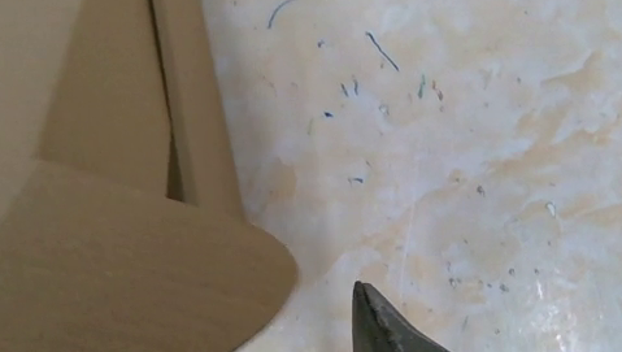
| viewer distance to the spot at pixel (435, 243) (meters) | 0.24 |
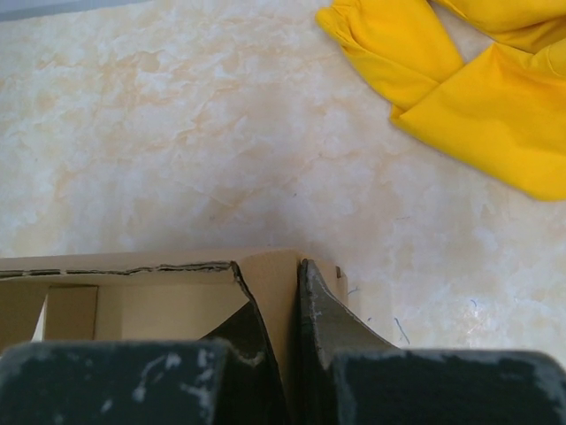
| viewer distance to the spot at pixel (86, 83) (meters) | 0.46 |
